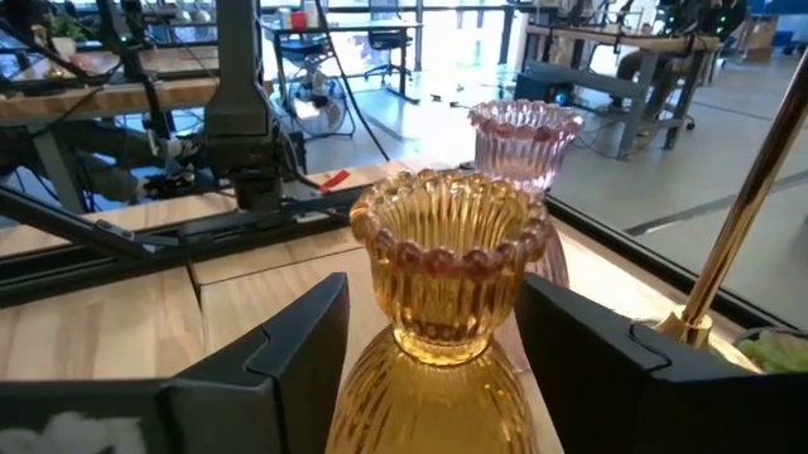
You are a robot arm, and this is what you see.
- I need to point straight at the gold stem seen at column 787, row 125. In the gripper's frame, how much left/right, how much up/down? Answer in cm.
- Right 9.1 centimetres; up 4.2 centimetres.
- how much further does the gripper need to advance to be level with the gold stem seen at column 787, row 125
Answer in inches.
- 0.5 inches.
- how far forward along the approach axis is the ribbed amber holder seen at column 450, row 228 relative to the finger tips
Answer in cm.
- 0.7 centimetres.
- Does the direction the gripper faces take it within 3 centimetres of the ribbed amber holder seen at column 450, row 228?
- Yes.
